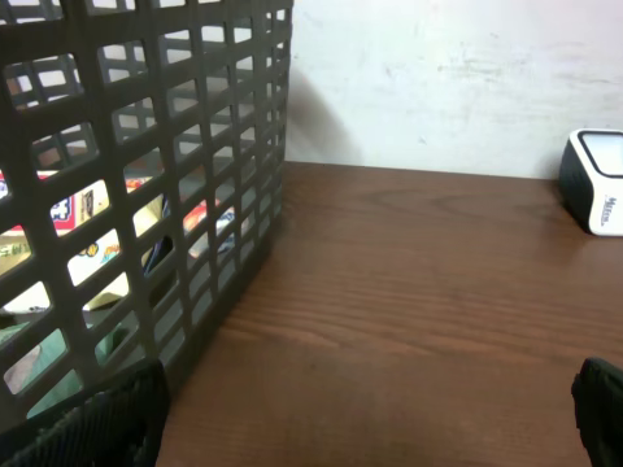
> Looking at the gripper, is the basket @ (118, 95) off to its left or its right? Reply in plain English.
To reach the basket @ (118, 95), the hand has to go left.
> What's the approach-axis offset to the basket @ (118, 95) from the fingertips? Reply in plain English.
Along the gripper's pointing direction, the basket @ (118, 95) lies ahead of the fingertips by 4.1 in.
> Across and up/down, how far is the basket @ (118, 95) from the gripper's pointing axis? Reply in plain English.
The sideways and vertical offset from the gripper's axis to the basket @ (118, 95) is 3.9 in left and 1.9 in up.
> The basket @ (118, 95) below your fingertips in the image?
No.
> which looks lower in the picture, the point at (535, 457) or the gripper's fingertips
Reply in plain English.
The point at (535, 457) is lower in the picture.
